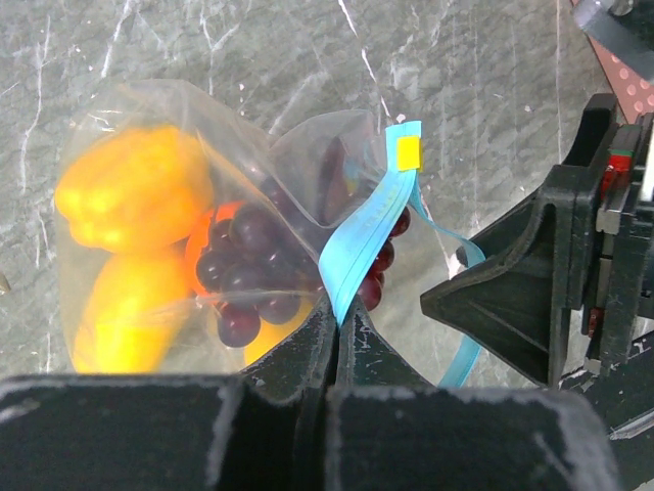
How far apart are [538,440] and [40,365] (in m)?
0.391

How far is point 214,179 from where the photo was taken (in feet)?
1.004

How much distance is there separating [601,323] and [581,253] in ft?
0.136

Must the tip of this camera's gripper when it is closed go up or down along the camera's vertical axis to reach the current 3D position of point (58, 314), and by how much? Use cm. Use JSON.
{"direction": "down", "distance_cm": 3.3}

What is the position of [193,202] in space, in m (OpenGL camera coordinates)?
(-0.084, 0.028, -0.288)

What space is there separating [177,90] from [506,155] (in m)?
0.269

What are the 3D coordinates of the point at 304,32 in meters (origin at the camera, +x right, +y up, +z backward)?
(-0.018, 0.169, -0.353)

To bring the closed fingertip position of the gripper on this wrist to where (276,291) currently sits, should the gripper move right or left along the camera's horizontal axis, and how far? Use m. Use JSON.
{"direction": "left", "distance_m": 0.035}

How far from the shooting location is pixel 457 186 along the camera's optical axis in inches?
14.10

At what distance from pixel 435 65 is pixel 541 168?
0.124 meters

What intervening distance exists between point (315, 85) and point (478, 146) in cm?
14.3

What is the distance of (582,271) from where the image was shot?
0.149 m

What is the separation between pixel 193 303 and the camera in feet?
0.910

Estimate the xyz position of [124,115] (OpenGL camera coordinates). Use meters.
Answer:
(-0.151, 0.098, -0.343)

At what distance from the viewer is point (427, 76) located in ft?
1.174

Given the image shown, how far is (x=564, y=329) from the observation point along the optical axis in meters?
0.171

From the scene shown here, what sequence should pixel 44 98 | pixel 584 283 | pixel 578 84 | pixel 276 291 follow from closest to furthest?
pixel 584 283 < pixel 276 291 < pixel 44 98 < pixel 578 84

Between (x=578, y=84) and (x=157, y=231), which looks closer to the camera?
(x=157, y=231)

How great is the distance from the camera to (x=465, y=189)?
0.359m

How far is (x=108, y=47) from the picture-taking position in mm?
345

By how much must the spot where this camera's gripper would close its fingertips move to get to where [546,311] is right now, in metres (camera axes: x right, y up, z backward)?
(0.086, -0.009, -0.028)

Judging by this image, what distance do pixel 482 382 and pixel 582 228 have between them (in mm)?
252

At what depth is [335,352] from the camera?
3.69 inches

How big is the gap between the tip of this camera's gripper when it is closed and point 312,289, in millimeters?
110

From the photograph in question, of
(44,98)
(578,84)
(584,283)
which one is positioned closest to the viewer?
(584,283)

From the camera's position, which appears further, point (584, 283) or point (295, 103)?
point (295, 103)
